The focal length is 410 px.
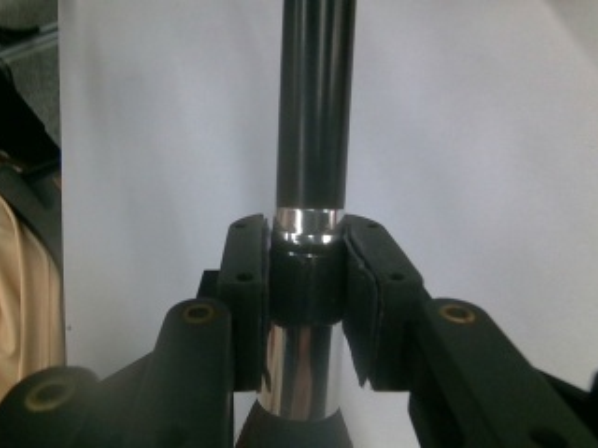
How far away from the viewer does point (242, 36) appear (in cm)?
24.7

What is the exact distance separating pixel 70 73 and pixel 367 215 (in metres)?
0.213

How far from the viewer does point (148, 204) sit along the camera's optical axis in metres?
0.217

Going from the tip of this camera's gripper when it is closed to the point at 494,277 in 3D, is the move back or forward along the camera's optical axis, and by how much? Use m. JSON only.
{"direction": "forward", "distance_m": 0.075}

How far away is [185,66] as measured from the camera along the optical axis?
9.62 inches

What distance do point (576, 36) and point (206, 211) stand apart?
21.4 cm

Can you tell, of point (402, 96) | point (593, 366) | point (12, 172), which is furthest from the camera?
point (12, 172)

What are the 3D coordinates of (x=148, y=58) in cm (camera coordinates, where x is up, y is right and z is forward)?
(10.5, -9.6, 25.0)

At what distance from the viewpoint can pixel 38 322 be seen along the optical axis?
249 millimetres

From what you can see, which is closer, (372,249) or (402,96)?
(372,249)

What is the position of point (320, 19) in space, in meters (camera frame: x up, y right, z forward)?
(0.039, 0.004, 0.077)

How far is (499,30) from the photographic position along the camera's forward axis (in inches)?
9.00

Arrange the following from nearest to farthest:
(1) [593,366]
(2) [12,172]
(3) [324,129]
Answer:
1. (3) [324,129]
2. (1) [593,366]
3. (2) [12,172]

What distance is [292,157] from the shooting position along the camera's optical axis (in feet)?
0.260

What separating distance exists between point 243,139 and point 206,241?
0.061 meters

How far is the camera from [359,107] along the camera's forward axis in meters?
0.222

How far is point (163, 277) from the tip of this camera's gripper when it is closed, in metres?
0.115

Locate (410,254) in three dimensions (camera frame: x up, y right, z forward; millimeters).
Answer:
(-14, 51, 194)

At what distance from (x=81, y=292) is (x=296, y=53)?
18.4 centimetres

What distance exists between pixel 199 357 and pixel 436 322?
3.6 centimetres

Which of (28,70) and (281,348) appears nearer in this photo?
(281,348)

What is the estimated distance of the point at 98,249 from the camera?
211mm

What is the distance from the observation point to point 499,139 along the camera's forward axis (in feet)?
0.684

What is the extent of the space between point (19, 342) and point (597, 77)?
351mm

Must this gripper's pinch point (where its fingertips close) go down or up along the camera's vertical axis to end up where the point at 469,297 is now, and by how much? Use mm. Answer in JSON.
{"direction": "down", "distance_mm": 26}

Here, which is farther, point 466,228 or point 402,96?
point 402,96

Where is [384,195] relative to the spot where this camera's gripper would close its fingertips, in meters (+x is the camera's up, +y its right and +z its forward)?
(0.021, 0.042, 0.093)
